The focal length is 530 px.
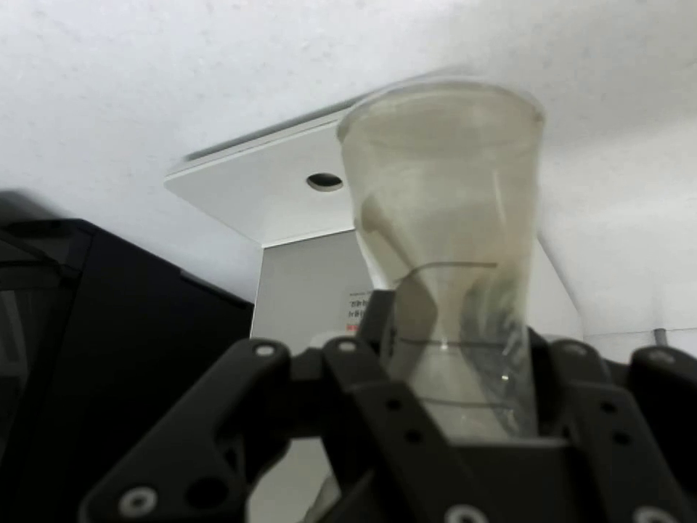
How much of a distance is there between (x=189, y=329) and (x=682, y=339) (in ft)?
1.627

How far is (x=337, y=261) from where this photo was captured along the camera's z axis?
35.2 centimetres

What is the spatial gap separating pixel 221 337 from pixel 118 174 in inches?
9.21

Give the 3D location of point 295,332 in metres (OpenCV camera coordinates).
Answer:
(-0.035, 0.047, 0.351)

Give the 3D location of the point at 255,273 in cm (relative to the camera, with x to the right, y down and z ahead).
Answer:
(-9.0, 1.2, 51.0)

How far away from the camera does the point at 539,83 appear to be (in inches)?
9.96

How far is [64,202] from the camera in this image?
1.314ft

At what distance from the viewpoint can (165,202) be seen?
1.275 feet

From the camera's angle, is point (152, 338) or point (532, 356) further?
point (152, 338)

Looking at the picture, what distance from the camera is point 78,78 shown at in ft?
0.888

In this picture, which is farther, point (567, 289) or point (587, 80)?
point (567, 289)

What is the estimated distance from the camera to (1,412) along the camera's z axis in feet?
1.190

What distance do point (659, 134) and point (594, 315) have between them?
295 mm

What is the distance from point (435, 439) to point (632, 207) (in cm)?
31.7

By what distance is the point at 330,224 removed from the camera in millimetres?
352

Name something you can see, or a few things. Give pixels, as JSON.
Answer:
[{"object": "clear tapered tumbler", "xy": [449, 189]}]

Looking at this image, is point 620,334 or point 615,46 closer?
point 615,46

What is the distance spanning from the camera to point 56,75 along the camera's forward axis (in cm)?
27.1
